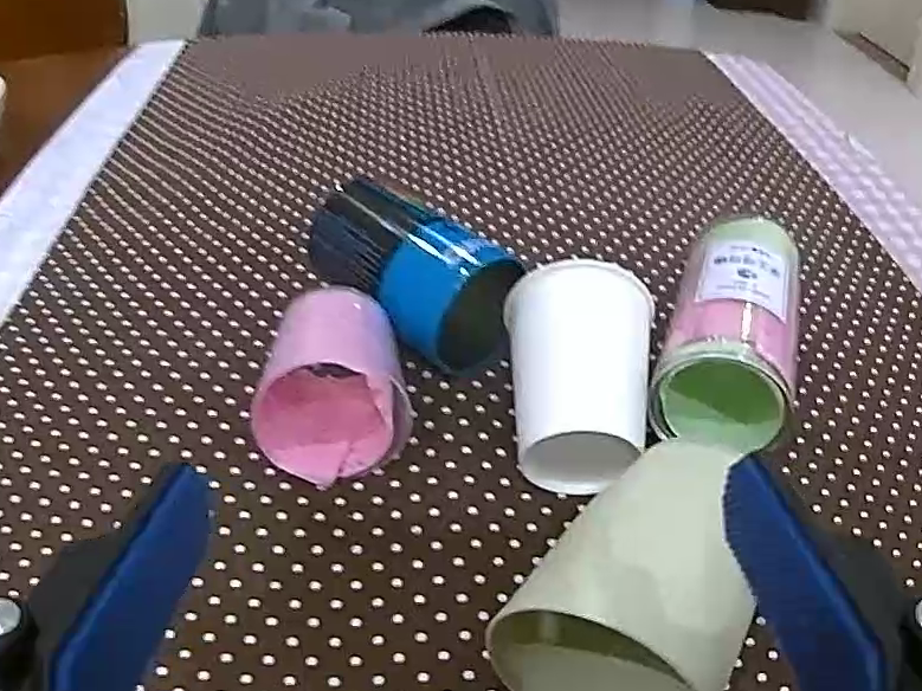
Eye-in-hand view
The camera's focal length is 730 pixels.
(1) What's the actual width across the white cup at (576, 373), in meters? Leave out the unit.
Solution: 0.059
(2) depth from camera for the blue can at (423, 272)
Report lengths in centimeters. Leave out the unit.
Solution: 34.1
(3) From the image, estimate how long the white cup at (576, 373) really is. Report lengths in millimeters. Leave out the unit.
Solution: 106
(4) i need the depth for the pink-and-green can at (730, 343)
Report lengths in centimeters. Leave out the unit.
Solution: 29.9
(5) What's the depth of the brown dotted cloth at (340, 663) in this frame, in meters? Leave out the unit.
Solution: 0.236
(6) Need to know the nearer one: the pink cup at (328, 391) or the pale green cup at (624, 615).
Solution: pale green cup
